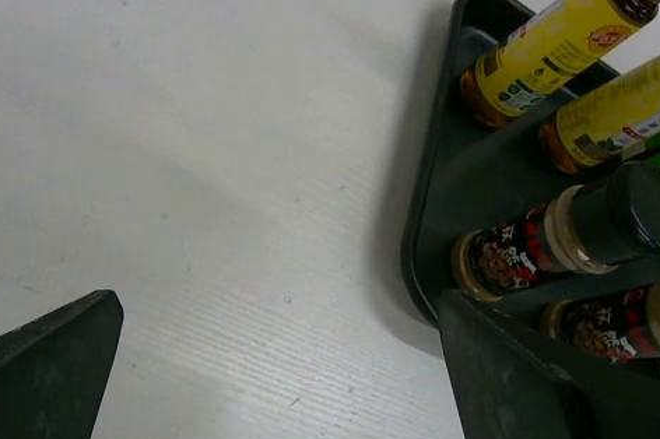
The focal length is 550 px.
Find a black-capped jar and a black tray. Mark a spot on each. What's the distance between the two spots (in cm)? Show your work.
Black-capped jar: at (617, 220), depth ≈ 21.2 cm
Black tray: at (480, 175), depth ≈ 33.2 cm
Gap in the image plane ≈ 3.5 cm
Depth gap = 33.2 - 21.2 = 12.0 cm
Total distance = √(gap in the image plane² + depth gap²) = √(3.5² + 12.0²) = 12.5 cm
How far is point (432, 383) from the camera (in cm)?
27.3
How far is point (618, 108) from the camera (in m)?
0.313
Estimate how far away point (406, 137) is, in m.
0.314
